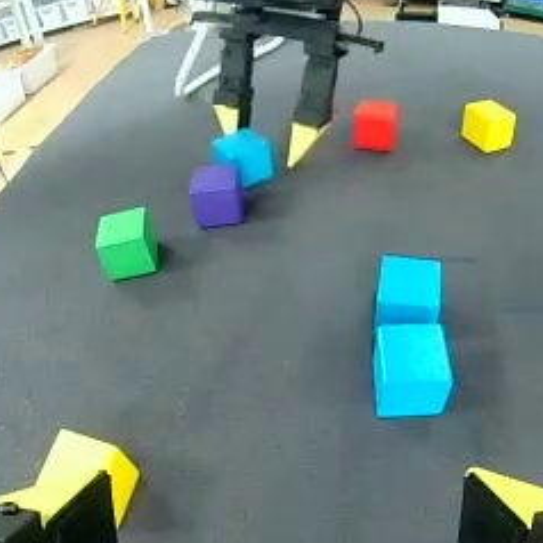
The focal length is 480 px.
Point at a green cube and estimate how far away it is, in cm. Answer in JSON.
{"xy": [124, 233], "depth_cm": 26.5}
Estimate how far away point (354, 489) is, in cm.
19.1
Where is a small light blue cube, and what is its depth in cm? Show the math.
Pixel: (409, 363)
Edge pixels: (414, 325), (414, 416)
Size in pixels = 416 - 325 = 91 px
Physical size ~ 4.0 cm
Distance = focal length * physical size / size in pixels = 480 * 4.0 / 91 = 21.1 cm
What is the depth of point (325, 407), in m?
0.219
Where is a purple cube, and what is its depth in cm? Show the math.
Pixel: (215, 197)
Edge pixels: (216, 165), (216, 227)
Size in pixels = 227 - 165 = 62 px
Physical size ~ 4.0 cm
Distance = focal length * physical size / size in pixels = 480 * 4.0 / 62 = 31.0 cm
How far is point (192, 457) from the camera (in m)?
0.205
